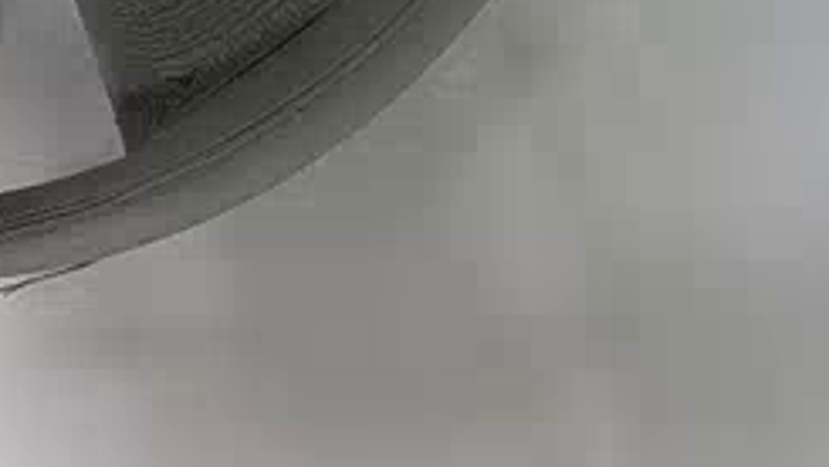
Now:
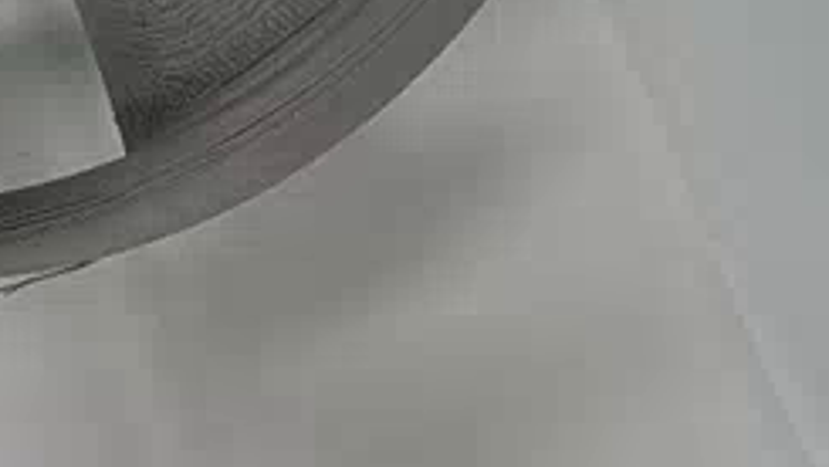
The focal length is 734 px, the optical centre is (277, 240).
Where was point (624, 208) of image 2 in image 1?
out of view
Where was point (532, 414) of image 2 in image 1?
out of view
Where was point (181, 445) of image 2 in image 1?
[613, 438]
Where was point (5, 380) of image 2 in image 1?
[360, 324]
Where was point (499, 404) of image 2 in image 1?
out of view
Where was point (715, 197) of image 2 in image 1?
out of view
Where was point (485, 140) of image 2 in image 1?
out of view
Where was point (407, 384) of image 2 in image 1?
out of view
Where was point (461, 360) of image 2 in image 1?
out of view
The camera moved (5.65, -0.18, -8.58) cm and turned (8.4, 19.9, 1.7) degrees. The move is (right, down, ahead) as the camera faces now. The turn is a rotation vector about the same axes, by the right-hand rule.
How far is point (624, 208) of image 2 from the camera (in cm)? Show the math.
Match in image 1: out of view, so can't triangulate
Depth by eye ≈ 35.7 cm
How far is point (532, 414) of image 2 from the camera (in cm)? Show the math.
Match in image 1: out of view, so can't triangulate
Depth by eye ≈ 31.9 cm
